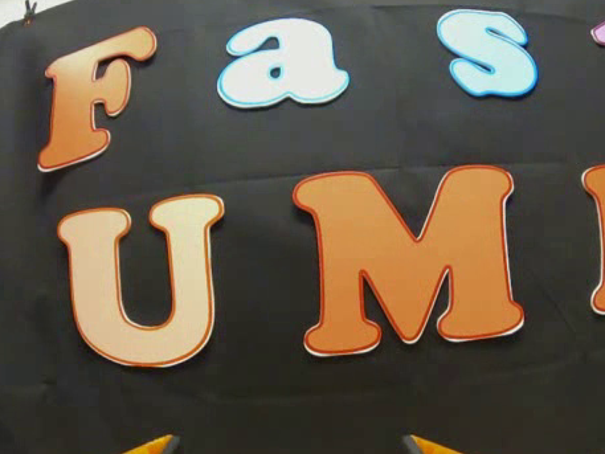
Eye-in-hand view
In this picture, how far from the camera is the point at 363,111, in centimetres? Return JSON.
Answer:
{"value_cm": 76}
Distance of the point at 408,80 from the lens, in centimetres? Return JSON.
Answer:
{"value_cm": 77}
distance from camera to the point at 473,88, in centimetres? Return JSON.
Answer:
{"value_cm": 75}
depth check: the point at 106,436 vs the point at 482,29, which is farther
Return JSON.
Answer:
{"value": "point at 482,29"}
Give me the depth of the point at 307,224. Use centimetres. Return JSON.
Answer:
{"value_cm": 72}
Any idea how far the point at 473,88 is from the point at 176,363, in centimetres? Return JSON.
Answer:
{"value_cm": 82}
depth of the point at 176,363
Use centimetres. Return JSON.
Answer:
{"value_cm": 69}
